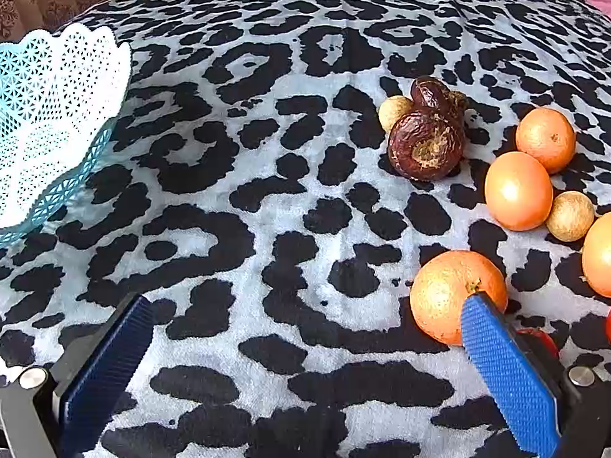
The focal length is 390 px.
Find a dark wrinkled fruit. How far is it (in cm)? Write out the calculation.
Position in the image: (427, 139)
Edges: (425, 107), (425, 180)
Span in pixels = 180 − 107 = 73 px
Physical span ≈ 3.8 cm
Distance = focal length × physical span / span in pixels = 390 × 3.8 / 73 = 20.3 cm
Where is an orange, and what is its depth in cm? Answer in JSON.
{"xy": [451, 277], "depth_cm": 13.3}
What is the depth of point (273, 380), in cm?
13.4
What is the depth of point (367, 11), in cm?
34.5
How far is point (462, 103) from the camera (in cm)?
21.1
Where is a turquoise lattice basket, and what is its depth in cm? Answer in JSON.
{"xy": [0, 148], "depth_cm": 22.9}
